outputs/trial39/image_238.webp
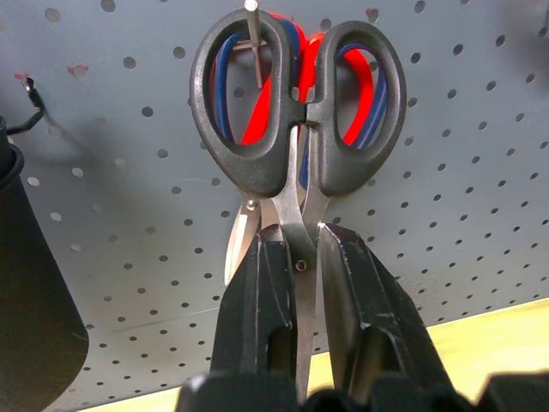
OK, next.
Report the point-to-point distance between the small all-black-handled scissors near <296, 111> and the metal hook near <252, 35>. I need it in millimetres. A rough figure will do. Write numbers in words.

Thirty-four millimetres.

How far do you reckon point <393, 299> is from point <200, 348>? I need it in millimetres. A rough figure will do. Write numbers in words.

Two hundred sixty-four millimetres.

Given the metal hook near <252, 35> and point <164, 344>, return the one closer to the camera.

The metal hook near <252, 35>.

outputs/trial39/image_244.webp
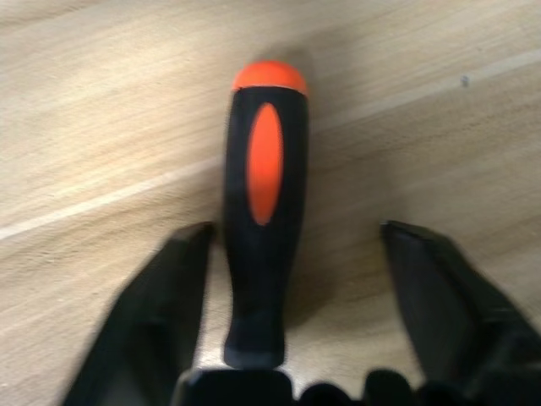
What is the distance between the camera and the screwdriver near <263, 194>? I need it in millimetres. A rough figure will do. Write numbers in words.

Ninety-three millimetres.

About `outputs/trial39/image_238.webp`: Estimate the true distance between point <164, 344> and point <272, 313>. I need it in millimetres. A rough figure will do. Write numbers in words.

Two hundred sixty-three millimetres.

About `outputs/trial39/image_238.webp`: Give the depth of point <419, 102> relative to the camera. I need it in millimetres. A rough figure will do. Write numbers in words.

One hundred ninety-two millimetres.

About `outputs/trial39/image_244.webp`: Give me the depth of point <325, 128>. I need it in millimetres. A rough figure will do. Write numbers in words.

One hundred twelve millimetres.

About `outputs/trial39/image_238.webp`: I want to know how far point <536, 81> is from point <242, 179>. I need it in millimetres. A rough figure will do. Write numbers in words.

Two hundred millimetres.

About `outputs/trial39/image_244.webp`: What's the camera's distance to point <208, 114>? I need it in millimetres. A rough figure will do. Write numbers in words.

One hundred fourteen millimetres.

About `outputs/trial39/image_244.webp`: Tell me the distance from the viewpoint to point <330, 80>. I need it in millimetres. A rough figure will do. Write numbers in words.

One hundred thirteen millimetres.

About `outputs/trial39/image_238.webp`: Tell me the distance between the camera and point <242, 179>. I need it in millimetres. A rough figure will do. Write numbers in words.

Ninety-seven millimetres.

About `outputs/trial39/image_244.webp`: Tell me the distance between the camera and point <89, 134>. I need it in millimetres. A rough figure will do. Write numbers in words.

One hundred seventeen millimetres.

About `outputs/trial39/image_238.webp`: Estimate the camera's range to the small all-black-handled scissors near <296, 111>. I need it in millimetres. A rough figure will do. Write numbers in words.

Ninety-eight millimetres.

